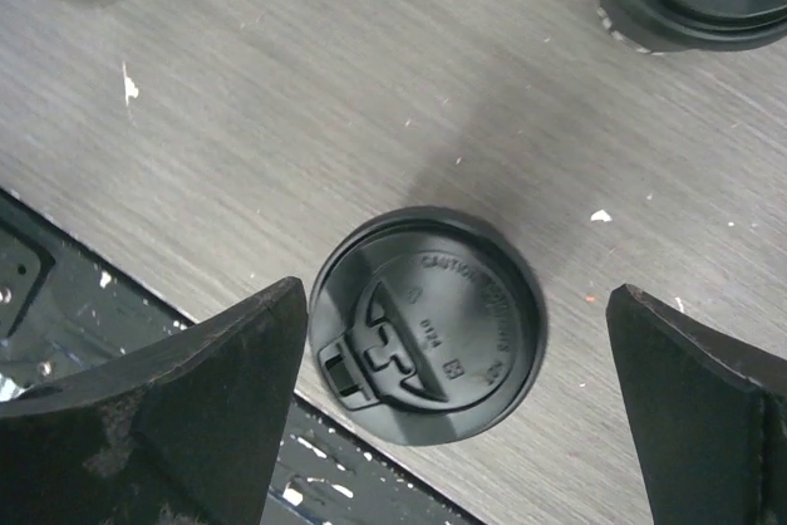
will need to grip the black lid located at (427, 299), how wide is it 83 mm
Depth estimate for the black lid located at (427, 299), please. 192 mm
